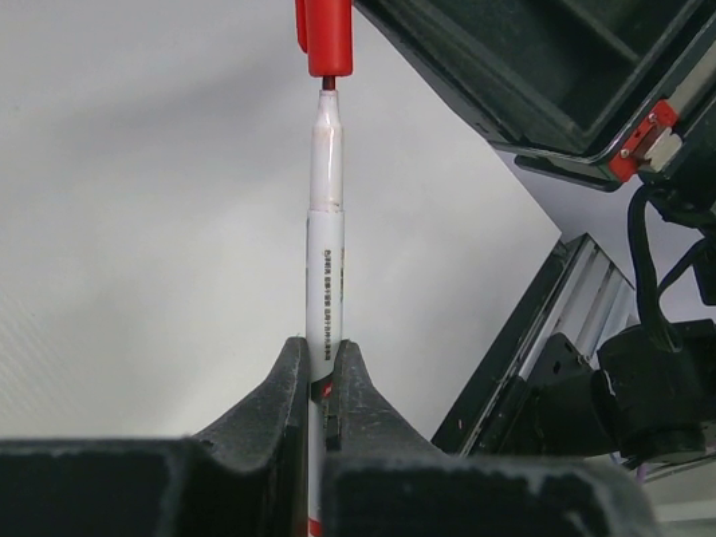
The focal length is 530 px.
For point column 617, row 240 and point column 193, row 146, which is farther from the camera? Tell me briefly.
Point column 617, row 240 is the more distant one.
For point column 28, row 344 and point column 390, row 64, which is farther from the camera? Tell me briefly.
Point column 390, row 64 is the more distant one.
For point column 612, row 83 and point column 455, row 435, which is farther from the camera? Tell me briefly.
Point column 455, row 435 is the more distant one.
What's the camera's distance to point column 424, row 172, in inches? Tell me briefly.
The depth is 20.3 in.
